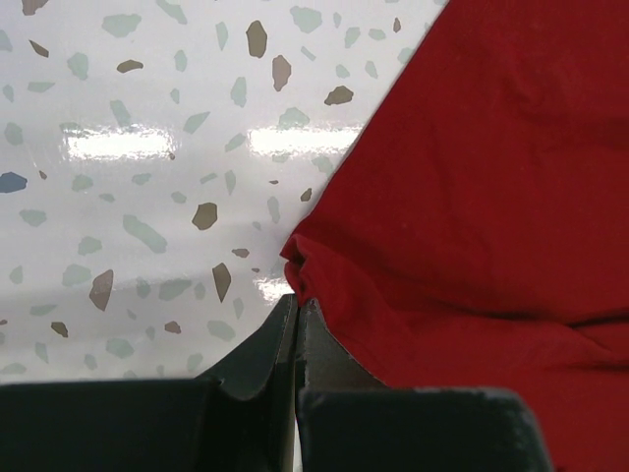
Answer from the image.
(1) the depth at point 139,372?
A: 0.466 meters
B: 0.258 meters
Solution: B
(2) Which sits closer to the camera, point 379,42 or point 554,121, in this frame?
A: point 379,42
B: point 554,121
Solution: A
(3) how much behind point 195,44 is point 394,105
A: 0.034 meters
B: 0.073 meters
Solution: A
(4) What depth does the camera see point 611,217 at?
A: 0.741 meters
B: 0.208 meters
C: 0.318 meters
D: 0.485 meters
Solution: C
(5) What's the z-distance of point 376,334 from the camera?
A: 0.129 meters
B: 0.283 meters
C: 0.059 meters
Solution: B
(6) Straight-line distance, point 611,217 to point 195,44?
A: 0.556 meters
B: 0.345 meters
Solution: B
